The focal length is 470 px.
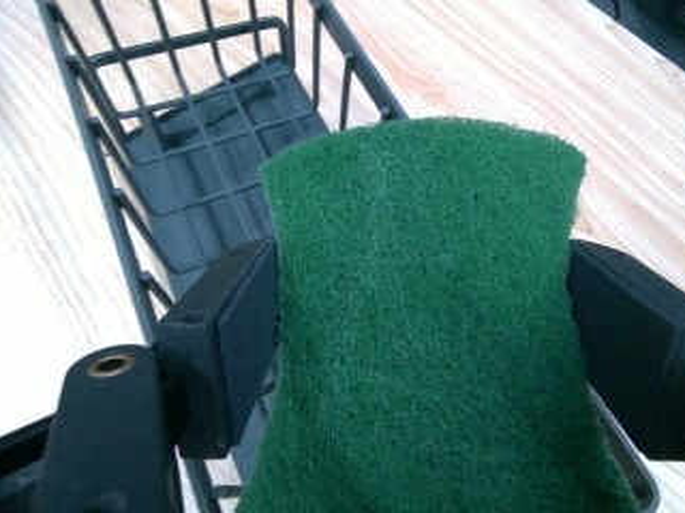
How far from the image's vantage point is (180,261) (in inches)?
8.57

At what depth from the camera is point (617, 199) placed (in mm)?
262

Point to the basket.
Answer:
[176, 137]

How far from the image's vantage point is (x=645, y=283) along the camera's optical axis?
0.243 ft

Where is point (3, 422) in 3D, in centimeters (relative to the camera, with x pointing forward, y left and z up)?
(19.6, 13.4, -6.6)

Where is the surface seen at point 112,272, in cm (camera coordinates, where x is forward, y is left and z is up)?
(22.6, 10.7, -0.8)

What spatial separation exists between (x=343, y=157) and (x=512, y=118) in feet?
0.76

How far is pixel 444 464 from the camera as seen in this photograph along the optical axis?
0.08 m

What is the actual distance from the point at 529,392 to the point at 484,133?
5.0cm

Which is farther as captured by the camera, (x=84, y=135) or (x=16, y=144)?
(x=16, y=144)

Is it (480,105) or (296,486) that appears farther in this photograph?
(480,105)

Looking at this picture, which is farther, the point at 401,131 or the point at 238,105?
the point at 238,105

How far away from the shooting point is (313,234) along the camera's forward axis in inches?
3.50

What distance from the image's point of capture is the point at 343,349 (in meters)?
0.08

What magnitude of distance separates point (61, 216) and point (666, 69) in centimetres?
39.9

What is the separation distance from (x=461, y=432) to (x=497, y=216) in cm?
4.0

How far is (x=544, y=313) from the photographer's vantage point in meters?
0.08

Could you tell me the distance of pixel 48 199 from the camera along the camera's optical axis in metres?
0.24
